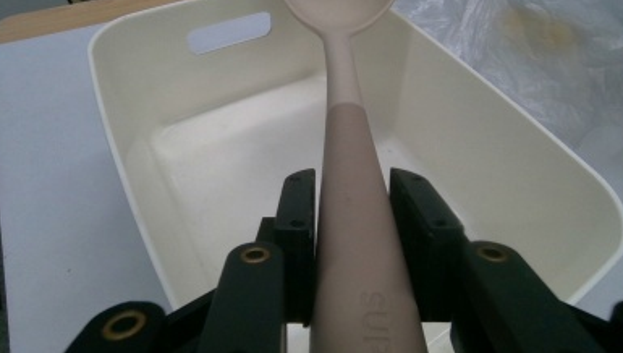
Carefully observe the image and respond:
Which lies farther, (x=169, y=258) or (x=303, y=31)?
(x=303, y=31)

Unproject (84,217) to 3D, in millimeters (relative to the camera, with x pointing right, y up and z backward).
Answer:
(-161, -29, -251)

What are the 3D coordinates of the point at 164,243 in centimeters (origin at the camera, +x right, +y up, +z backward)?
(-6.8, -3.1, -16.3)

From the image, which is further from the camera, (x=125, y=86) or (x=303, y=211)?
(x=125, y=86)

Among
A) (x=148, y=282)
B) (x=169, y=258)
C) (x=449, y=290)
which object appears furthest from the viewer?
(x=148, y=282)

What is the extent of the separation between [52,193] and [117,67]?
10.8 cm

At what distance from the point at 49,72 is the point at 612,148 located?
0.53m

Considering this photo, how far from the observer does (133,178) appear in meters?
0.17

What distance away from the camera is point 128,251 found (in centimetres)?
23.8

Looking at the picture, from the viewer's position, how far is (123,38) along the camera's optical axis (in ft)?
0.77

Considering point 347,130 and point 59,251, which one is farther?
point 59,251

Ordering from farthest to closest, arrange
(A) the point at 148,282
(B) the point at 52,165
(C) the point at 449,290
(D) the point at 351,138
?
(B) the point at 52,165, (A) the point at 148,282, (D) the point at 351,138, (C) the point at 449,290

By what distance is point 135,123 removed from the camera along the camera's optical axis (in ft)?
0.87

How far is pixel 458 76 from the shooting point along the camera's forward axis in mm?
226

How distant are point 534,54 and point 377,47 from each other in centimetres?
22.8

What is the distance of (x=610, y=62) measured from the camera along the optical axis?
38.3 centimetres

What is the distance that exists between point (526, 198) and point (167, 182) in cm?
24.7

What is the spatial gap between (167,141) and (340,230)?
10.04 inches

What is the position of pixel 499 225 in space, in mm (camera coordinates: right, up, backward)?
(128, -34, -236)

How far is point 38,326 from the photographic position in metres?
0.21

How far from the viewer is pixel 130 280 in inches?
8.94

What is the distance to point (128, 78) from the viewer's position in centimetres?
25.1

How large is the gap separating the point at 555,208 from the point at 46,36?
1.575 ft
